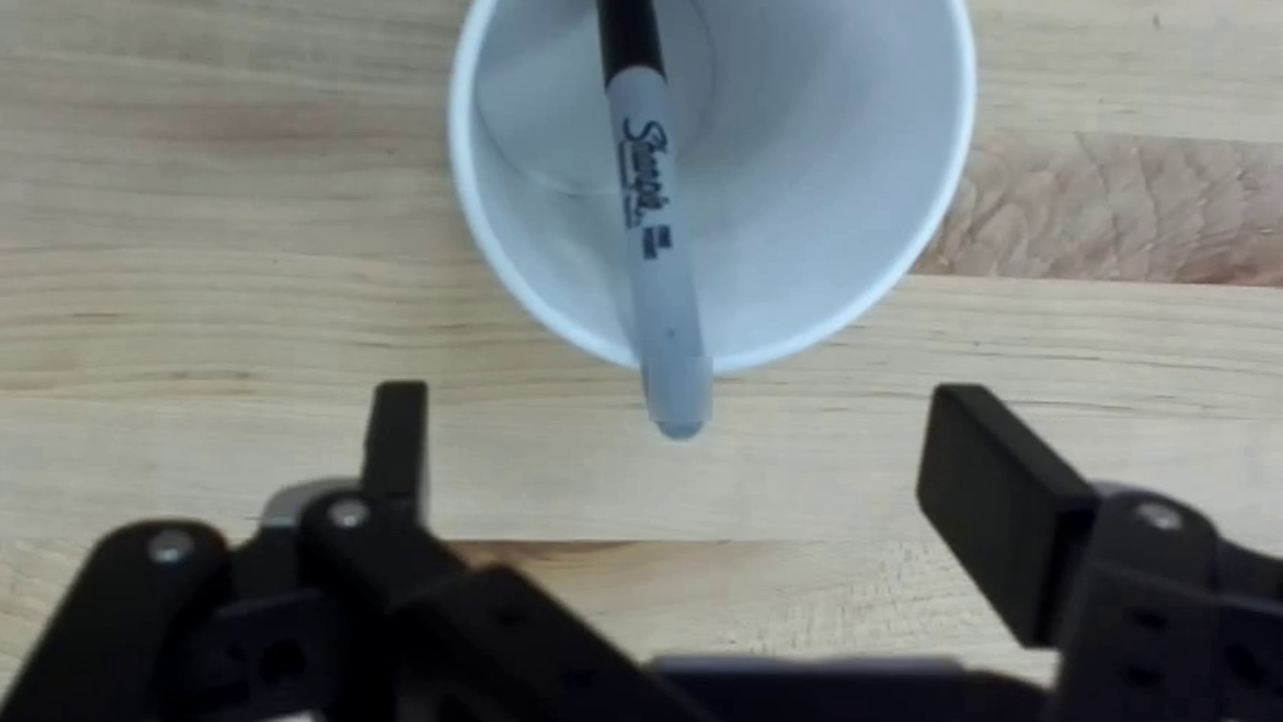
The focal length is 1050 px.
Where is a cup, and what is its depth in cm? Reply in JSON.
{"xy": [808, 2], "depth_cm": 20.9}
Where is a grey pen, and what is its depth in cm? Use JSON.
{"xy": [669, 335], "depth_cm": 17.4}
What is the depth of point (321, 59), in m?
0.264
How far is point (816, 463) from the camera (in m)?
0.319
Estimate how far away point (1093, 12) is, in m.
0.285
